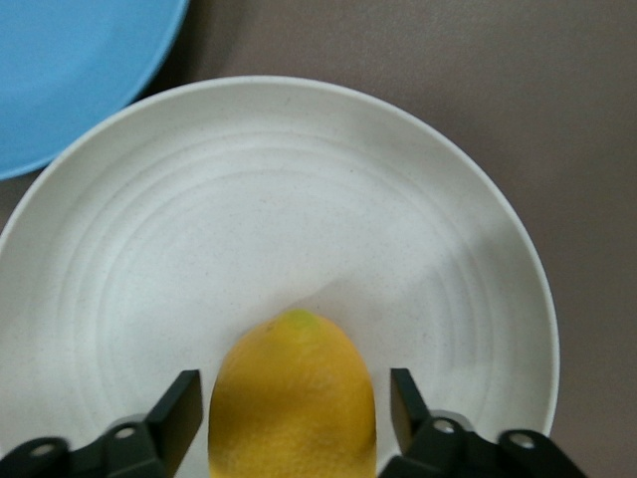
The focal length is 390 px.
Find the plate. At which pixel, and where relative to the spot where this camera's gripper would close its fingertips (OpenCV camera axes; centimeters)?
[249, 219], offset (-1.9, -6.9, -0.2)

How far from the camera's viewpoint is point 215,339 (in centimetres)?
17.1

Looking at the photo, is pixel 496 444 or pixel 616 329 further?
pixel 616 329

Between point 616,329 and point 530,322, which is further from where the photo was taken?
point 616,329

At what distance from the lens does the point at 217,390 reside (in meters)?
0.134

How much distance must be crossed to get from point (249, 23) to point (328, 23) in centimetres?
3.3

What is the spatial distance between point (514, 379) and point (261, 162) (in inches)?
5.29

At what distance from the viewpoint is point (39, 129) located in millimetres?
149

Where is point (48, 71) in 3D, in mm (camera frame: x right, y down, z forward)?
(-111, -69, 155)

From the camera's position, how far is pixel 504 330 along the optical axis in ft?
0.501

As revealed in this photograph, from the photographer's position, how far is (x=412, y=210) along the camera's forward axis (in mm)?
156

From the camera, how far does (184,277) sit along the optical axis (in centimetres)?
16.6

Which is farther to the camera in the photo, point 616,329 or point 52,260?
point 616,329

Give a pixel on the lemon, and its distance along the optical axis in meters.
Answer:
[294,408], 0.121 meters

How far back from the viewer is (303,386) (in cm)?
12.4

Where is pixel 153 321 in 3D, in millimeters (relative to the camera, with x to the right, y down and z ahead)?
(-74, 36, 169)

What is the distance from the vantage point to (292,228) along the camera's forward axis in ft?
0.532

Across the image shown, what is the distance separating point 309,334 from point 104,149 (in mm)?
98

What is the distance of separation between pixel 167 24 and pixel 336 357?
12.8cm
